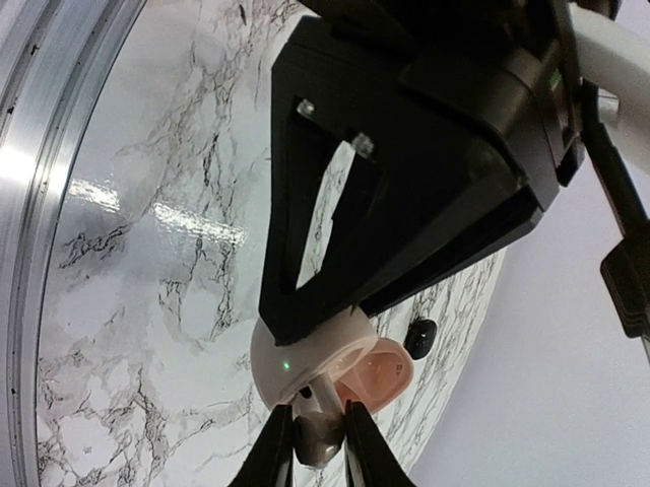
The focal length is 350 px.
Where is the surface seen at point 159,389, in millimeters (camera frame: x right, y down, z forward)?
(-104, 98, 202)

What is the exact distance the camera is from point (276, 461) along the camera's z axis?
64mm

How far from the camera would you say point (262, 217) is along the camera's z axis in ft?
0.747

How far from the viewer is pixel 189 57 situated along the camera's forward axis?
0.542ft

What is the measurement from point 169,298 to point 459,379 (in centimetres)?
67.5

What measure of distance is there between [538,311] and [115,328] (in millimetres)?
708

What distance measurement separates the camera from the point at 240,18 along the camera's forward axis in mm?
177

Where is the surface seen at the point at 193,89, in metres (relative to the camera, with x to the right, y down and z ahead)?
(-0.068, -0.084, 0.173)

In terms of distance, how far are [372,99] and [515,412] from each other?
746 millimetres

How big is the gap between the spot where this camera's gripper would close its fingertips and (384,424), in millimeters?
428

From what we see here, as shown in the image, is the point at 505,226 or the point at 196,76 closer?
the point at 505,226

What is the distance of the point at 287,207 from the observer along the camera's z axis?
93 millimetres

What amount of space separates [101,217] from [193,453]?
0.195 m

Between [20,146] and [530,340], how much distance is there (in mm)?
780

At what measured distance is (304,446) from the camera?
0.276 feet

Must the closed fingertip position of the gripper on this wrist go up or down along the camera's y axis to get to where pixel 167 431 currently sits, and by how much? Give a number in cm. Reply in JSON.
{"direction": "down", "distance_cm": 8.5}

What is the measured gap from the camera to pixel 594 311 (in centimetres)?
51.9

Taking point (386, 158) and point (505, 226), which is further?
point (505, 226)

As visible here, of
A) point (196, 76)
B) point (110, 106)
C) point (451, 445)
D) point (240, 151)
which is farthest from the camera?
point (451, 445)

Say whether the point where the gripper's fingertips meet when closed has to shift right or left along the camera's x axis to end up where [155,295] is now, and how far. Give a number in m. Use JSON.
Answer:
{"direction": "left", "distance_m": 0.095}

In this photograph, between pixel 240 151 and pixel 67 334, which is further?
pixel 240 151

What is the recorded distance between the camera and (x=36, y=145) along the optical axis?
0.410 ft

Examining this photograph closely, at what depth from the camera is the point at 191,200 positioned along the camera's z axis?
19.0 cm

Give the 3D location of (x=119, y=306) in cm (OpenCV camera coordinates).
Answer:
(-11.1, 3.7, 17.3)

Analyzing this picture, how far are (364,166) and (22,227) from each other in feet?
0.528

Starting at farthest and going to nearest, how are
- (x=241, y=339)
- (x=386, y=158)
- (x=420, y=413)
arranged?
(x=420, y=413) → (x=241, y=339) → (x=386, y=158)

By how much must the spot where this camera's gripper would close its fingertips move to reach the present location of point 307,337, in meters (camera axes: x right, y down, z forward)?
(-0.004, -0.025, 0.003)
